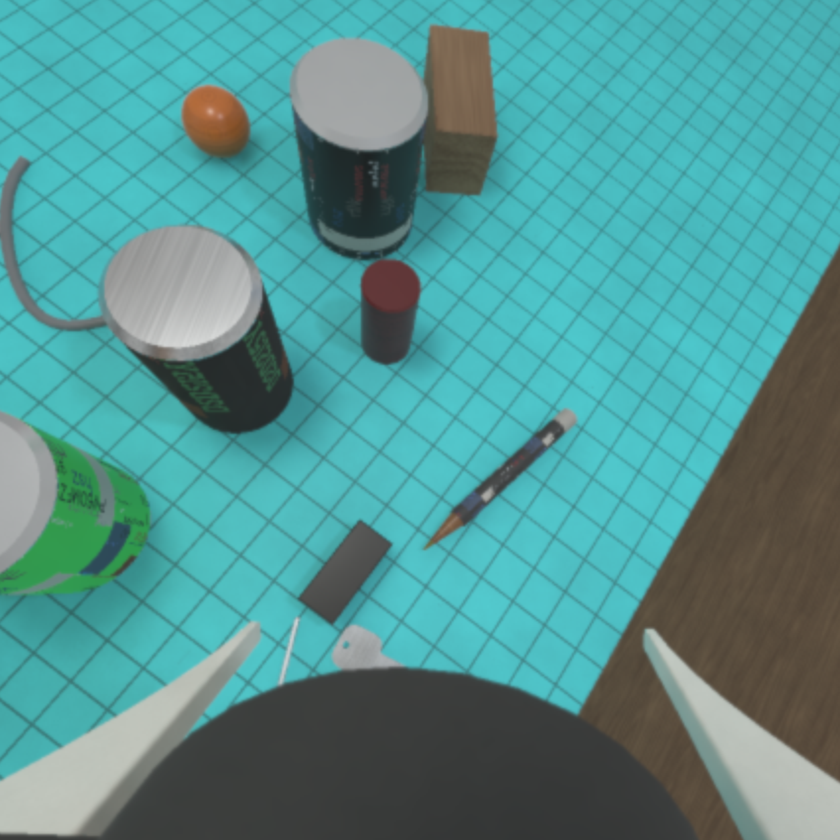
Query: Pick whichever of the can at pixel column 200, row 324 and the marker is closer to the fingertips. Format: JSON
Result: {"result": "can"}
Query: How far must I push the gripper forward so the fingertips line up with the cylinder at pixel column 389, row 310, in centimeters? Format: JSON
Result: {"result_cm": 16.5}
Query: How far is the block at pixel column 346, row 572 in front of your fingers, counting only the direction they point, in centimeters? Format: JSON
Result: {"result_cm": 14.9}
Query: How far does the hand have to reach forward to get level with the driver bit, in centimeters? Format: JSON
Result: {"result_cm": 14.3}
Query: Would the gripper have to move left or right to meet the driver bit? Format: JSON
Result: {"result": "left"}
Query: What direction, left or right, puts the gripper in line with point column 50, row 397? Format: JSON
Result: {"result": "left"}
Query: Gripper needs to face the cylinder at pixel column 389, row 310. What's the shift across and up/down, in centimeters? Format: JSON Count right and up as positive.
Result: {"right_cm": -4.4, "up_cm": 9.9}
